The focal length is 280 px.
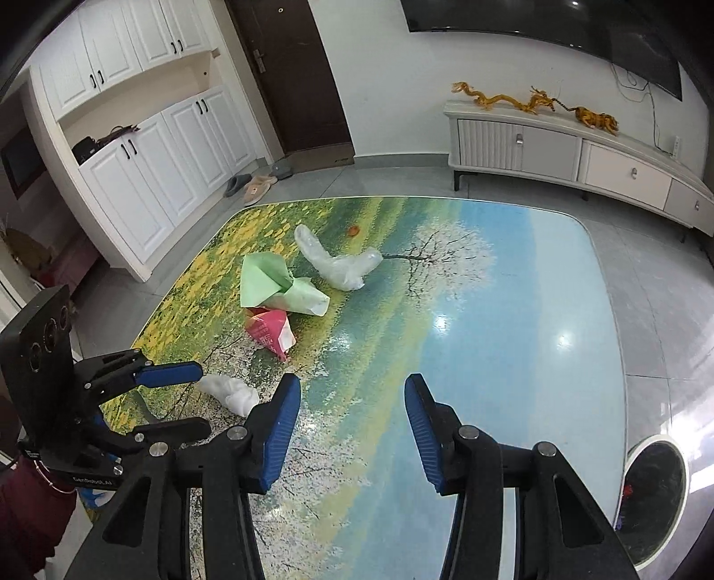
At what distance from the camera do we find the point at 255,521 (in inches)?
5.91

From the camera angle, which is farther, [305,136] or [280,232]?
[305,136]

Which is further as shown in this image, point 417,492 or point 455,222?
point 455,222

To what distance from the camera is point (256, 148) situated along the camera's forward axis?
82.84 inches

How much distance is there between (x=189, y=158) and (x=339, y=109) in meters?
1.235

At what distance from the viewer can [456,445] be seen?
74 mm

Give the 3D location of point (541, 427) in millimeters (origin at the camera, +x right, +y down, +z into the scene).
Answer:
(133, 82, 146)

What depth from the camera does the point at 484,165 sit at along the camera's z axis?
39.76 inches

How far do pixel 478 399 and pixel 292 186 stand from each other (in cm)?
180.8

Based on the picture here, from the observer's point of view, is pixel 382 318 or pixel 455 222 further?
pixel 455 222

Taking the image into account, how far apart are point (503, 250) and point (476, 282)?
0.191ft

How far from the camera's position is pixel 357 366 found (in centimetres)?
21.8

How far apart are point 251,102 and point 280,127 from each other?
0.407 m

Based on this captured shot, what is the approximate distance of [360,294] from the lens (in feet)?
0.872

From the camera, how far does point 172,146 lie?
1369 mm

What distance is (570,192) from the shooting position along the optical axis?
997 millimetres

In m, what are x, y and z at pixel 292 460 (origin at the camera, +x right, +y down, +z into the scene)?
(-0.045, 0.111, 0.179)
